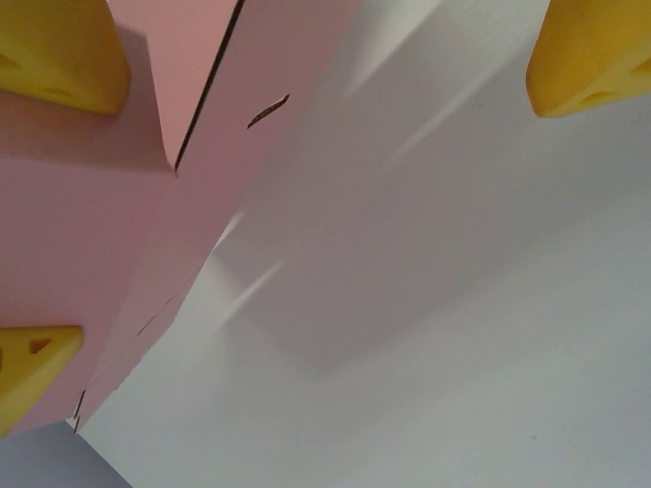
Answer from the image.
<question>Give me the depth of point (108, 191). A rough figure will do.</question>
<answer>9 centimetres.</answer>
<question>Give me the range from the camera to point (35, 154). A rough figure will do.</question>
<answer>8 centimetres, roughly.</answer>
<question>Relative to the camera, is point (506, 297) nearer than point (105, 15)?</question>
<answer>No.</answer>
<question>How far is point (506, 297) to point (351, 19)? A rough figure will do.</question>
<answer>It comes to 20 centimetres.</answer>
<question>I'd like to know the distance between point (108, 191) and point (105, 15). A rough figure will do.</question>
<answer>roughly 4 centimetres</answer>
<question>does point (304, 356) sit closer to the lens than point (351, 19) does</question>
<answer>No.</answer>
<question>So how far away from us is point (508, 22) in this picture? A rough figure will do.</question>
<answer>Its depth is about 20 centimetres.</answer>
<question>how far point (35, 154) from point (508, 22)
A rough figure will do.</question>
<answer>Estimated: 21 centimetres.</answer>
